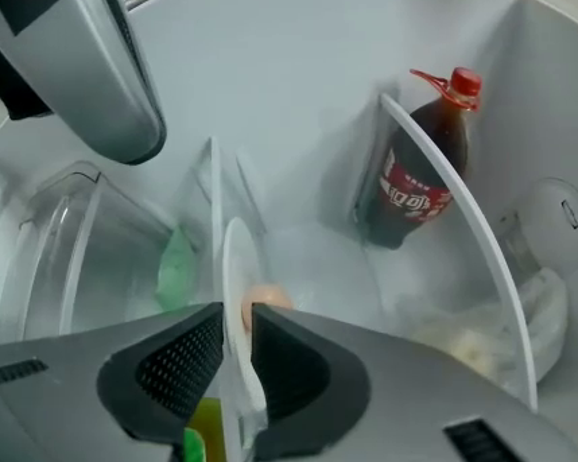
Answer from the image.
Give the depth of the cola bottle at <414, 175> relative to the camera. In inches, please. 8.6 in.
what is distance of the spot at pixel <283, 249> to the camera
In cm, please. 43.4 cm.
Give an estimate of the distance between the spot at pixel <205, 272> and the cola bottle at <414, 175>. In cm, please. 40.7 cm.
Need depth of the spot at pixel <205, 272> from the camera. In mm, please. 416 mm.
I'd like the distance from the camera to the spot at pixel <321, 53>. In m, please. 0.152 m.
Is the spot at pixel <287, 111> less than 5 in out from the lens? No.
